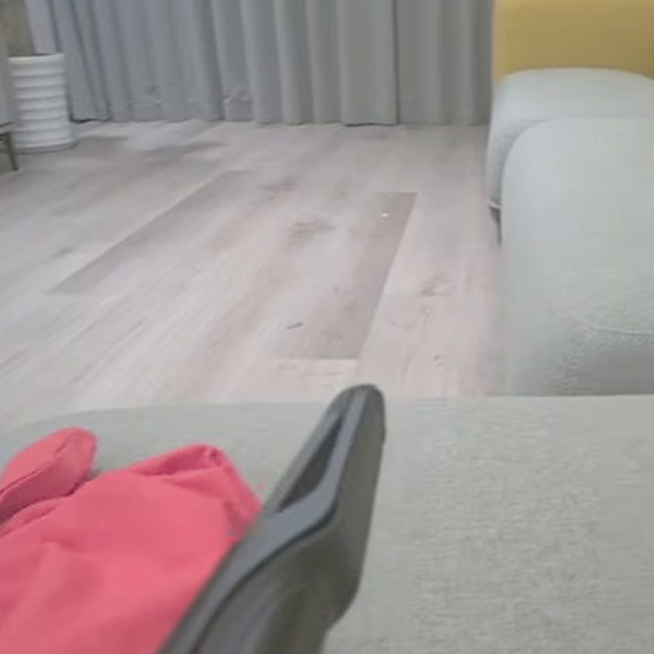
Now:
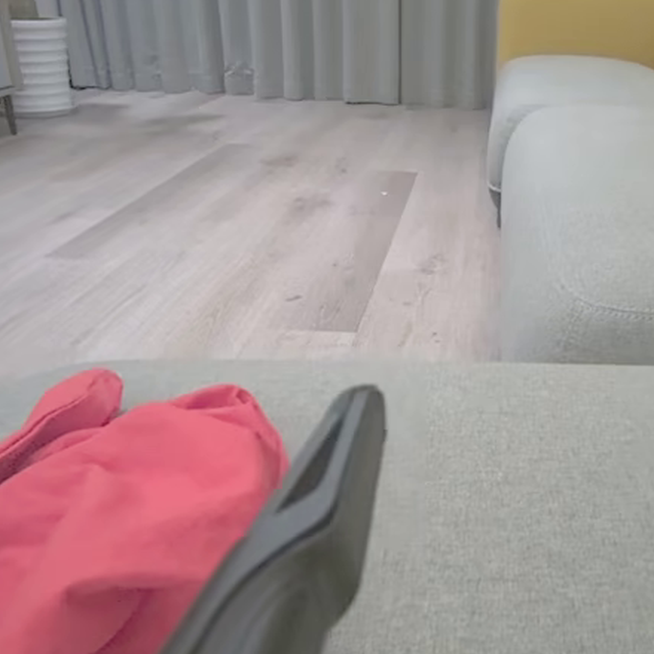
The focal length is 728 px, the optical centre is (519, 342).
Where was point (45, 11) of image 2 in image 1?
[43, 46]
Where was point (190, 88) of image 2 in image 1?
[190, 117]
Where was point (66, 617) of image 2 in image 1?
out of view
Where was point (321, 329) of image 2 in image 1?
[323, 356]
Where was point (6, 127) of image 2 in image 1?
[7, 163]
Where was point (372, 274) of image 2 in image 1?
[373, 297]
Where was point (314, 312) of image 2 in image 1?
[315, 340]
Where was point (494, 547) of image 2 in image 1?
[487, 617]
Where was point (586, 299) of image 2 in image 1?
[587, 323]
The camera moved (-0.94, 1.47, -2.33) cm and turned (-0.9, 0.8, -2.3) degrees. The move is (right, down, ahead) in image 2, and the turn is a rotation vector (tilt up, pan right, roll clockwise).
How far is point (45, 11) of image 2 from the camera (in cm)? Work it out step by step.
In image 1: (43, 46)
Lens distortion: too large to triangulate
Depth by eye ≈ 312.7 cm
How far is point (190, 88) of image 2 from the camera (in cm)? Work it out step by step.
In image 1: (190, 117)
Lens distortion: small
With the camera's turn undone = (190, 117) rotated by (0.9, -0.8, 2.3) degrees = (186, 90)
Parallax in x = 186 - 190 = -4 px, too small to triangulate
Depth by eye ≈ 361.8 cm
